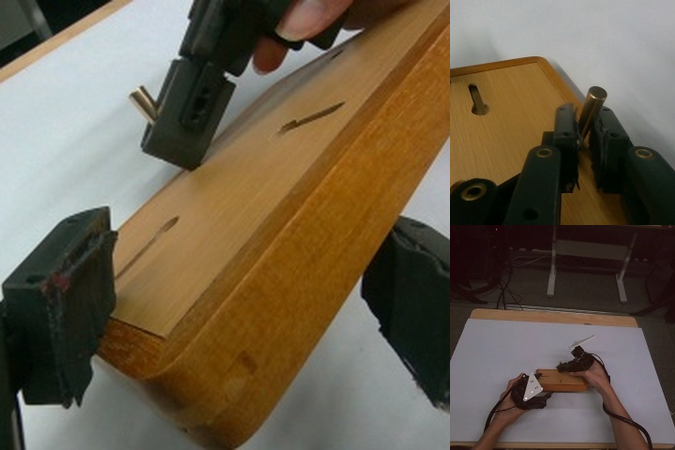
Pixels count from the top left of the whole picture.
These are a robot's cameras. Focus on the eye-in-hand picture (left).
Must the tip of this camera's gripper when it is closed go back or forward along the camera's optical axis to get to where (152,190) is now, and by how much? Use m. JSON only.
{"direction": "forward", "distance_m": 0.100}

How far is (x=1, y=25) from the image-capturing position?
4.692ft

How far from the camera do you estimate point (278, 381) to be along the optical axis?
7.0 cm

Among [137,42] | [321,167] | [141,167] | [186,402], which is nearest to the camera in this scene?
[186,402]

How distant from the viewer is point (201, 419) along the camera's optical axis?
64 millimetres

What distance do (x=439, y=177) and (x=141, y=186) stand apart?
144 mm

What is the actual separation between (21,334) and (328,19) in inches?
5.59

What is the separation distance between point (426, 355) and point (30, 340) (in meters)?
0.07

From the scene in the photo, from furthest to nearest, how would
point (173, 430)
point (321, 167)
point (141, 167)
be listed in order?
point (141, 167)
point (173, 430)
point (321, 167)

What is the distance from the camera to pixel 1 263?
0.20 meters

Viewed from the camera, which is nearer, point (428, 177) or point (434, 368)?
point (434, 368)

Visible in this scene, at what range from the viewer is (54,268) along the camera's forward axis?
70 mm

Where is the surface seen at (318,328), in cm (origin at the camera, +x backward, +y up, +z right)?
(-7.4, -1.9, 1.7)

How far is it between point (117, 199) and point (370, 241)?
0.519 feet

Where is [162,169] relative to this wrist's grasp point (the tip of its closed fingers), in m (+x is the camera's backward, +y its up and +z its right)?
(-0.110, 0.037, -0.039)

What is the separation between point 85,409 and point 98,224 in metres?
0.08

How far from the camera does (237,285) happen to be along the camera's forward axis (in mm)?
69

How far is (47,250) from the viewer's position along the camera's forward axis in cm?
7.8

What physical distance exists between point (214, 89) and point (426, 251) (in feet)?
0.33

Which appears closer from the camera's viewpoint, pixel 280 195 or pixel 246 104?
pixel 280 195

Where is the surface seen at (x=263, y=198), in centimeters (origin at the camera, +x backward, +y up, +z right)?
(-9.3, 0.6, 0.9)

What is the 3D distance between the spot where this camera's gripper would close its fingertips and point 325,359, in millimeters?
54

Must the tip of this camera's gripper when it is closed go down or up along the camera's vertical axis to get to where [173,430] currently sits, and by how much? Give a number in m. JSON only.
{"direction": "down", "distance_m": 0.059}

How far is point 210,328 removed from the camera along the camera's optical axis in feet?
0.22

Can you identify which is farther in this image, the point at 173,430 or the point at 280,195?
the point at 173,430

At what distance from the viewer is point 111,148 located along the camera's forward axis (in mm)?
246

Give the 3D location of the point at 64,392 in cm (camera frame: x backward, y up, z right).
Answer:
(-7.1, -3.0, -2.9)
